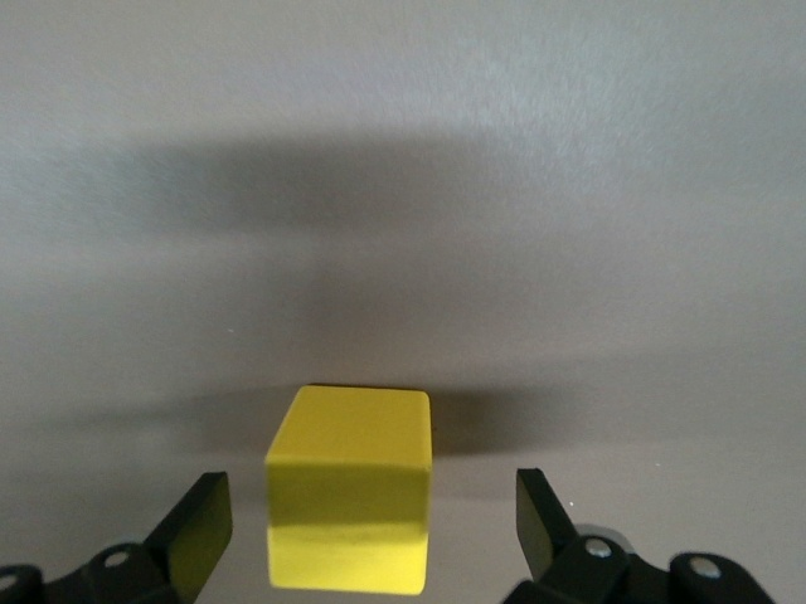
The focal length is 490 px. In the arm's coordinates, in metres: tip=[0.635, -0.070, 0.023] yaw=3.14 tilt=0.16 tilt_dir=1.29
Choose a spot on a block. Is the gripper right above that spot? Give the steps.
Block: pixel (351, 502)
Going straight down, the gripper lands at: (374, 481)
Gap right in the image ≈ -0.005 m
Gap up in the image ≈ 0.003 m
Image right, in the arm's axes = (cos(yaw), sin(yaw)) = (cos(3.14), sin(3.14)) = (-1.000, 0.002)
Image up, in the arm's axes = (-sin(yaw), cos(yaw)) = (-0.002, -1.000)
Move = gap right × image right + gap up × image up = -0.005 × (-1.000, 0.002) + 0.003 × (-0.002, -1.000) = (0.005, -0.003) m
New position = tip + move = (0.635, -0.070) + (0.005, -0.003) = (0.640, -0.073) m
Distance to move = √(0.005² + (-0.003)²) = 0.006 m
Lined up (within 0.02 m)? 0.006 < 0.02, so yes
